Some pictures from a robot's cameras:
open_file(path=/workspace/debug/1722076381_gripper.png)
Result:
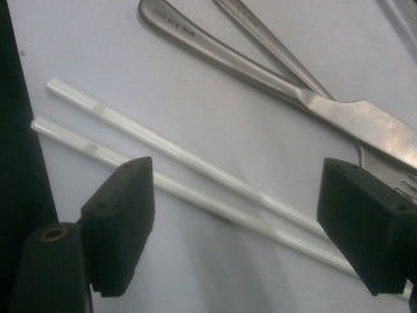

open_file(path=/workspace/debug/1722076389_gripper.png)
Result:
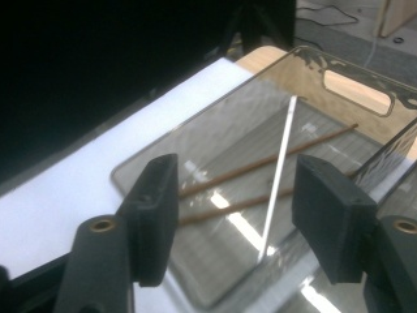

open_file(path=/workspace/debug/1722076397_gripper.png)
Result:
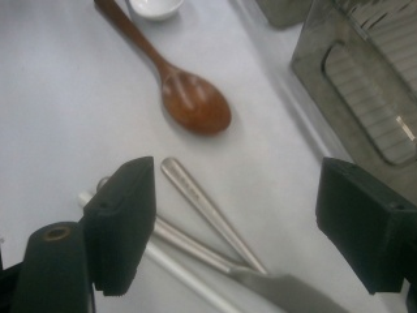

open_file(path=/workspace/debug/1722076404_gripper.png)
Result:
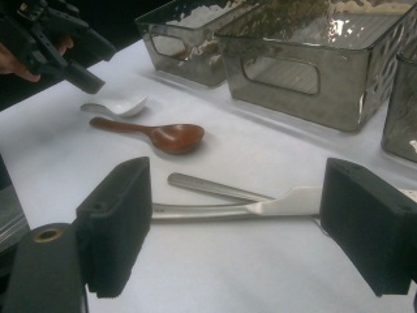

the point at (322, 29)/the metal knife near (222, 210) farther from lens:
The point at (322, 29).
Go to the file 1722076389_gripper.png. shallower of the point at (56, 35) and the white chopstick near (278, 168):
The white chopstick near (278, 168).
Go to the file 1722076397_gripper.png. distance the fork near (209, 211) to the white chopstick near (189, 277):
0.043 m.
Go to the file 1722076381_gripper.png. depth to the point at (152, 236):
0.138 m.
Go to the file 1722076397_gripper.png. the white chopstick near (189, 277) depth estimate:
0.180 m.
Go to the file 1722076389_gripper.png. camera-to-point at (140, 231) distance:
0.070 m.
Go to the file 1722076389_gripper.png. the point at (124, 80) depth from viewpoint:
1.319 m.
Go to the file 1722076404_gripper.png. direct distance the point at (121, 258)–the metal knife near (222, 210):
0.146 m.
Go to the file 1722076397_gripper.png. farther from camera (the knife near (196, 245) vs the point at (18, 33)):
The point at (18, 33).
